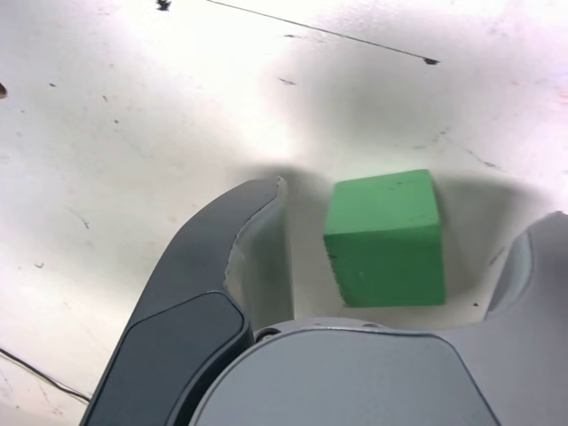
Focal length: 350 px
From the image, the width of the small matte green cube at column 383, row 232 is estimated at 3.9 centimeters.
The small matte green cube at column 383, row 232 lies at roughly 12.0 centimeters from the camera.
